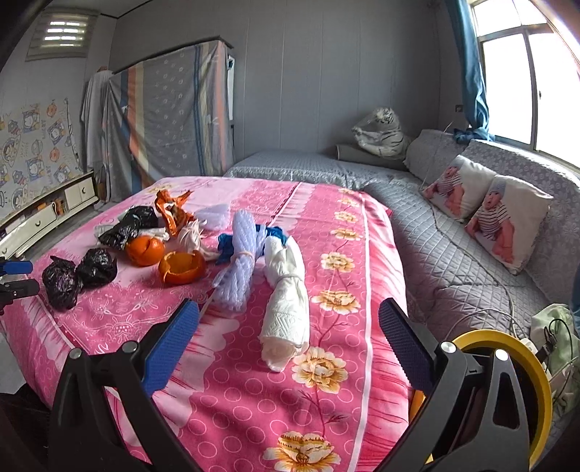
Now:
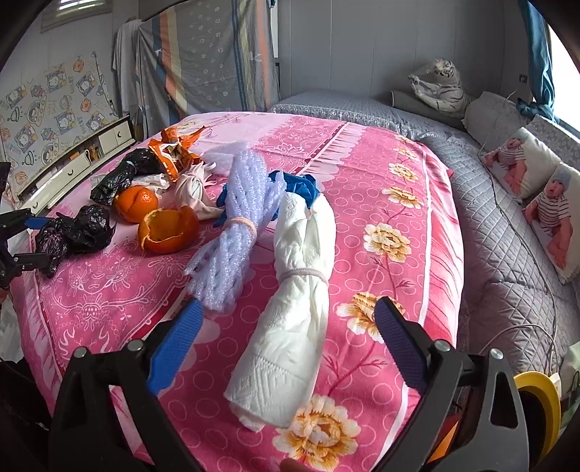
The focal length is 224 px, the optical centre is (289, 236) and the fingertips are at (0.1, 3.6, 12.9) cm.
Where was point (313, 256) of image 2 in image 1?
[292, 268]
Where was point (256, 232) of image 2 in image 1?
[254, 261]
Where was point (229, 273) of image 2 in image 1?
[245, 282]
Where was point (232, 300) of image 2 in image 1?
[245, 302]
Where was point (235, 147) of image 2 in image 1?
[219, 208]
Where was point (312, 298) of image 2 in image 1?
[297, 287]
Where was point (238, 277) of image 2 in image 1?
[248, 286]
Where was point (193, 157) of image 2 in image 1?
[188, 215]
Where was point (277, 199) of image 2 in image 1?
[263, 241]
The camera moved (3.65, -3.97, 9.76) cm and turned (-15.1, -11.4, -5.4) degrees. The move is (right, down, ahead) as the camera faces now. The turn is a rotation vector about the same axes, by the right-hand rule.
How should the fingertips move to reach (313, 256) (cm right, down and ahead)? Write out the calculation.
Same point in image 1: (292, 268)
Lens distortion: small
Without the rotation = (292, 268) rotated by (15.1, 11.4, 5.4) degrees = (337, 211)
Shift in y = 211 - 256 = -45 px
Pixels from centre = 211 - 236 = -25 px
Depth = (focal length * move down - pixels from centre * move ahead) / shift = (224 * (-3.97) - (-25) * 9.76) / (-45) = (-889.28 - (-244)) / (-45) = -645.28 / (-45) = 14.3 cm
Right of the camera = (x - centre x) * depth / focal length = (313 - 289) * 14.3 / 224 = 1.5 cm
Down from the camera = (y - centre y) * depth / focal length = (256 - 236) * 14.3 / 224 = 1.3 cm
From the fingertips = (right, down, depth) - fingertips = (1.5, 1.3, 14.3) - (0.1, 3.6, 12.9) = (1.4, -2.3, 1.4) cm
Would closing now pinch that exact spot? no
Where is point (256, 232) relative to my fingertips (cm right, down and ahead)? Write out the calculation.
Same point in image 1: (254, 261)
Lens distortion: small
Without the rotation = (254, 261) rotated by (15.1, 11.4, 5.4) degrees = (300, 200)
Shift in x = 300 - 256 = 44 px
Pixels from centre = 300 - 289 = 11 px
Depth = (focal length * move right - pixels from centre * move ahead) / shift = (224 * 3.65 - 11 * 9.76) / 44 = (817.6 - 107.36) / 44 = 710.24 / 44 = 16.1 cm
Right of the camera = (x - centre x) * depth / focal length = (256 - 289) * 16.1 / 224 = -2.4 cm
Down from the camera = (y - centre y) * depth / focal length = (232 - 236) * 16.1 / 224 = -0.3 cm
From the fingertips = (right, down, depth) - fingertips = (-2.4, -0.3, 16.1) - (0.1, 3.6, 12.9) = (-2.5, -3.9, 3.2) cm
Would closing now pinch that exact spot? no
